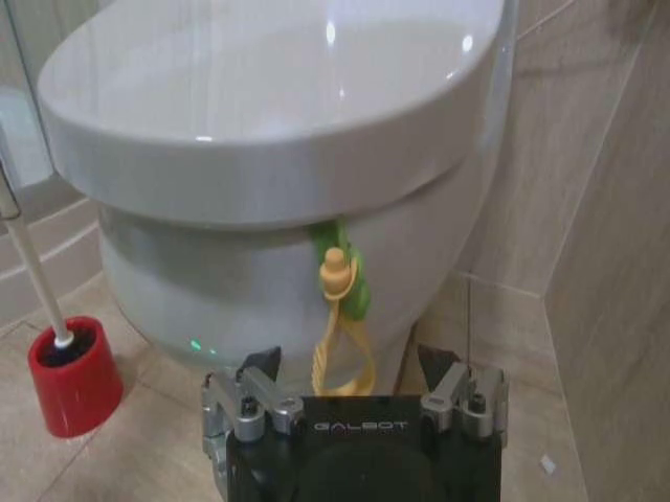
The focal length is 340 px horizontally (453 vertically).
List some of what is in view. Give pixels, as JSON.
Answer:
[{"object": "lid", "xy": [283, 93]}, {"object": "handle", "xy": [30, 263]}]

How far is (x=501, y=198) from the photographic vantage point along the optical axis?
742 mm

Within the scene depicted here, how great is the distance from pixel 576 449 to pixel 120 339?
31.80 inches

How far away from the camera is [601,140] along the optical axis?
2.120ft

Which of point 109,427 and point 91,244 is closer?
point 109,427

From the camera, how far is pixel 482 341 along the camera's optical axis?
27.48 inches

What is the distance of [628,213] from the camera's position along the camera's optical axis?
565 millimetres

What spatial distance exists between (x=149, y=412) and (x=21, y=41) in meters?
0.608

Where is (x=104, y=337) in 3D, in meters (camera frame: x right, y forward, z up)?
(-0.366, 0.525, -0.094)

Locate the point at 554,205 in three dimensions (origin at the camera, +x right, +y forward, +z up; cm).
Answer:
(45.6, 70.6, 8.2)

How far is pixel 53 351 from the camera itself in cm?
50.0

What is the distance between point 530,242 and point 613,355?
259 millimetres

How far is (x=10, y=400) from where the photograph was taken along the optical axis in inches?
20.83

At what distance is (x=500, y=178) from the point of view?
73.5 cm

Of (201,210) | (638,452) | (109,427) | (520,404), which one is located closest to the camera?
(201,210)

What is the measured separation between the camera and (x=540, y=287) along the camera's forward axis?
76.3cm

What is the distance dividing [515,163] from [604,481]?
454 mm
